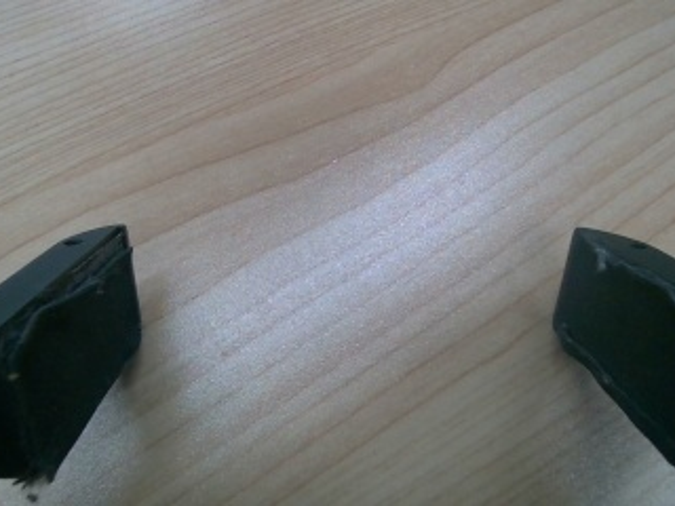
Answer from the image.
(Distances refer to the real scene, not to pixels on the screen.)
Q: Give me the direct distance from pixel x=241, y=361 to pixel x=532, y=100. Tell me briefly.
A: Between pixel x=241, y=361 and pixel x=532, y=100, the distance is 12.7 cm.
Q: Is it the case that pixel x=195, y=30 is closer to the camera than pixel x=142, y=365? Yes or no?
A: no
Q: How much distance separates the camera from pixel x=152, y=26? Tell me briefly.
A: The camera is separated from pixel x=152, y=26 by 15.9 cm.
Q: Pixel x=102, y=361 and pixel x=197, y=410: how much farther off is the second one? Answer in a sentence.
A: Pixel x=197, y=410 is more remote from the camera than pixel x=102, y=361 by 3.6 cm.
